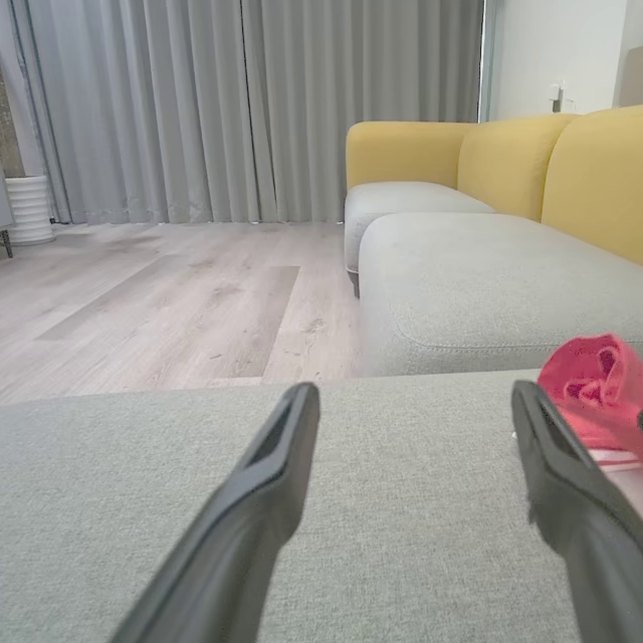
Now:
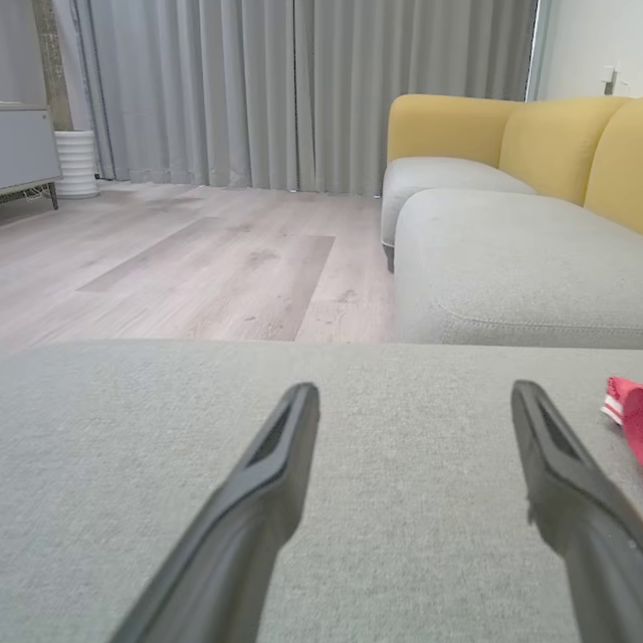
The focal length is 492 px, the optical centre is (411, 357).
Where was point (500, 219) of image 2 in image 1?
[459, 241]
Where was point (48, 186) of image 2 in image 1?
[1, 234]
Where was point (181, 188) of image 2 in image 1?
[140, 227]
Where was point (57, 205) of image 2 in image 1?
[11, 253]
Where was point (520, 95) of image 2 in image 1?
[473, 117]
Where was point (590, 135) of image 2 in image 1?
[541, 152]
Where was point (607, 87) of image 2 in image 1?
[554, 105]
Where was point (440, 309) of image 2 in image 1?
[403, 338]
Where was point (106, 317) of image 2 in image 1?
[66, 366]
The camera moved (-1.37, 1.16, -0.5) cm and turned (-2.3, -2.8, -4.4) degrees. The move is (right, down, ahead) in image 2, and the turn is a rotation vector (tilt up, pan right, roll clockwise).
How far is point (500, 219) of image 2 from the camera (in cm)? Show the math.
In image 1: (459, 241)
Lens distortion: small
Without the rotation = (459, 241) rotated by (2.3, 2.8, 4.4) degrees = (494, 224)
Disparity in x = 494 - 500 = -6 px, too small to triangulate
Depth ~ 104.1 cm
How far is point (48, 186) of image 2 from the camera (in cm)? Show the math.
In image 1: (1, 234)
Lens distortion: too large to triangulate
Depth ~ 245.4 cm
